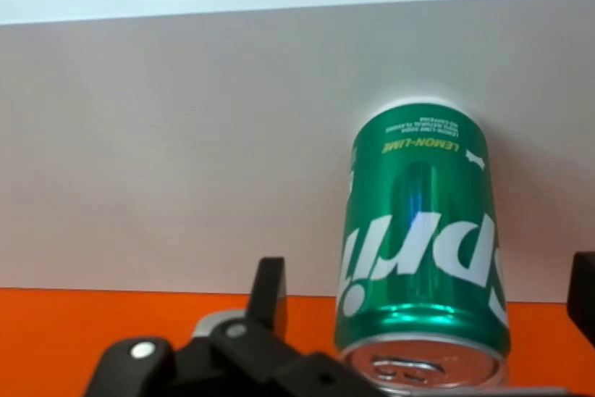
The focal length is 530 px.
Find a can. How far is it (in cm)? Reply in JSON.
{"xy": [421, 338], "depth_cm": 15.1}
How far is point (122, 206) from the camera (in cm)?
29.3
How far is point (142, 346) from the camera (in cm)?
10.8
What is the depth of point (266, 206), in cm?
28.0
